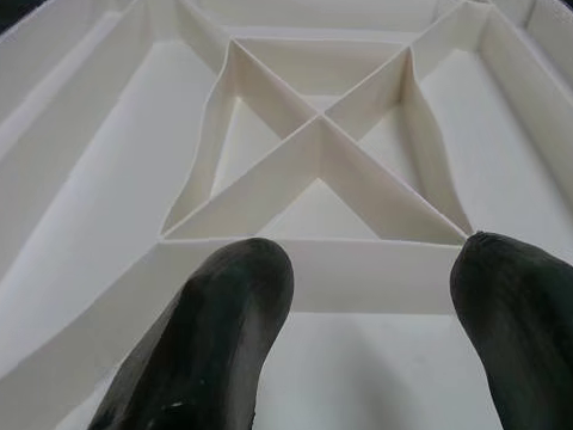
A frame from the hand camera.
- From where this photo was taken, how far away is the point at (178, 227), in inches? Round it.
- Looks like 6 inches.
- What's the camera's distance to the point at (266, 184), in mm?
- The point at (266, 184) sits about 179 millimeters away.
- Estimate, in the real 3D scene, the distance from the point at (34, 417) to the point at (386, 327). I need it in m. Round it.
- roughly 0.10 meters
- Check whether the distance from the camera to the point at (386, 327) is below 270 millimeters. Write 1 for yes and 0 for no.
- 1
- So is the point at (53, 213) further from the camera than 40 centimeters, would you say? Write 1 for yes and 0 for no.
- 0
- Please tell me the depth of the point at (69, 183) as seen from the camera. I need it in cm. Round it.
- Roughly 20 centimeters from the viewpoint.
